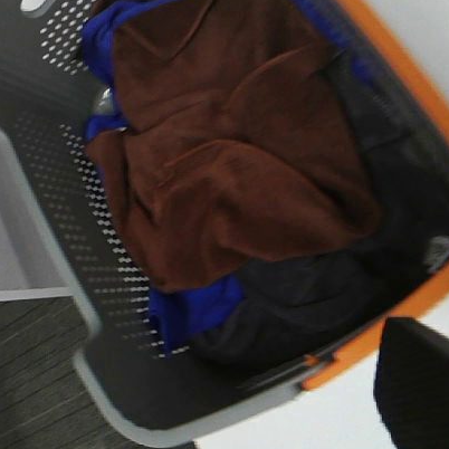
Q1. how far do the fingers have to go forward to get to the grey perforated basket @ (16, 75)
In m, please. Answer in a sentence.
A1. Looking down the gripper's axis, the fingertips are behind the grey perforated basket @ (16, 75) by 0.419 m.

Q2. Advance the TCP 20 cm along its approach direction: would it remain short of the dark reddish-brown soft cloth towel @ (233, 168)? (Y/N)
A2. Y

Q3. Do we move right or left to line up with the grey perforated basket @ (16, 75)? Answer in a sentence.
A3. To reach the grey perforated basket @ (16, 75), the hand has to go left.

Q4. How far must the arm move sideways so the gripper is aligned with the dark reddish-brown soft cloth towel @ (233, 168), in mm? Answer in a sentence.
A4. The lateral offset of the dark reddish-brown soft cloth towel @ (233, 168) from the gripper fingertips is 65 mm right.

